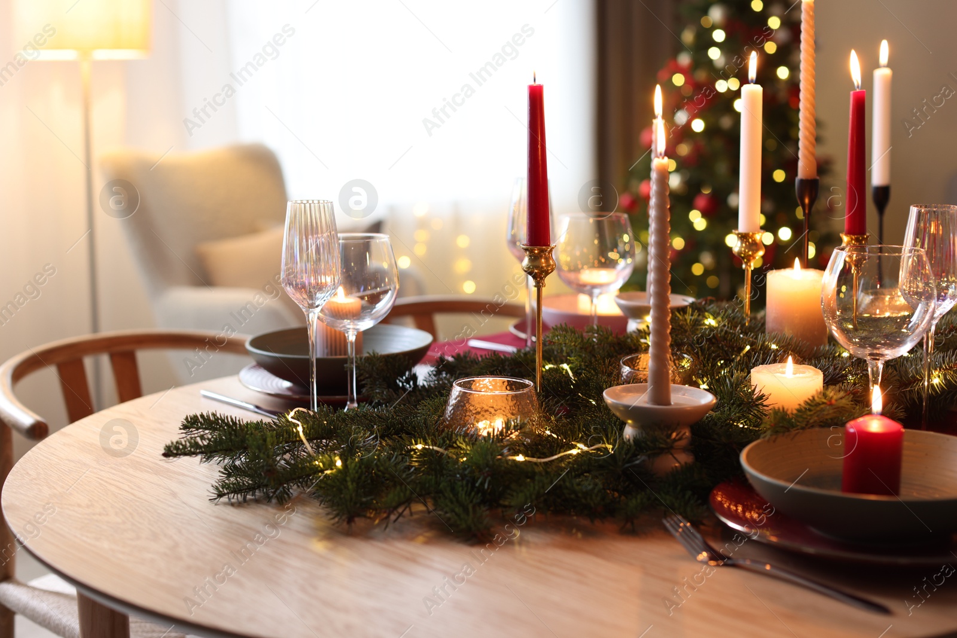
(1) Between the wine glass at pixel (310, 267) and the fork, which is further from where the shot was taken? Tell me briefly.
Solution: The wine glass, I'd say.
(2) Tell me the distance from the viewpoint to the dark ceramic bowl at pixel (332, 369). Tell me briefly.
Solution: Estimated at 138 cm.
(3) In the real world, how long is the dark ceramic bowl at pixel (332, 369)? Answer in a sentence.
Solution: It's 20 cm long.
